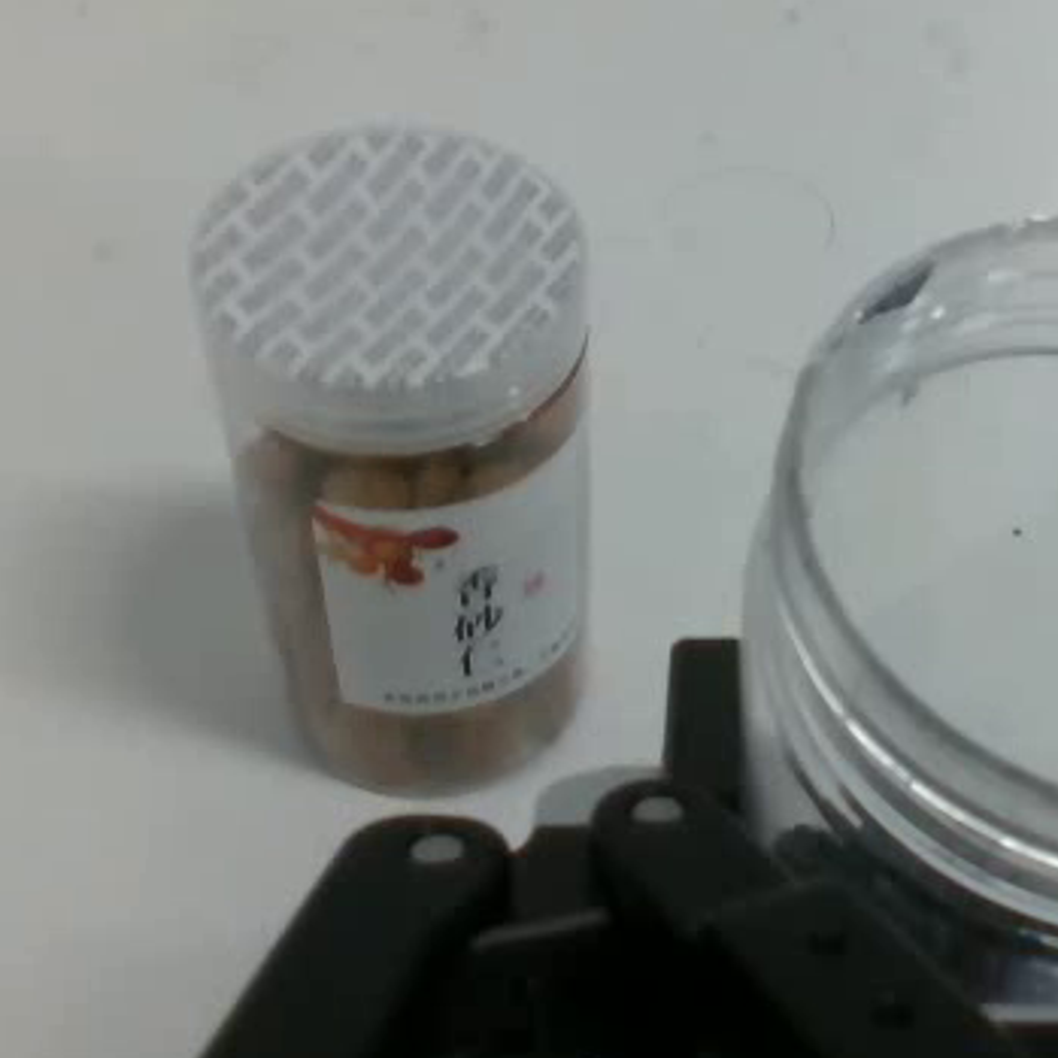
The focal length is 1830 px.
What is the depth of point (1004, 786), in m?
0.14
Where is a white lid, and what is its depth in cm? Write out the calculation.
Pixel: (389, 274)
Opposite edges: (195, 287), (583, 287)
Apparent span = 583 − 195 = 388 px
Actual span ≈ 6.1 cm
Distance = focal length × actual span ÷ apparent span = 1830 × 6.1 ÷ 388 = 28.8 cm
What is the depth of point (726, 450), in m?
0.43
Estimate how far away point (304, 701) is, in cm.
35.6
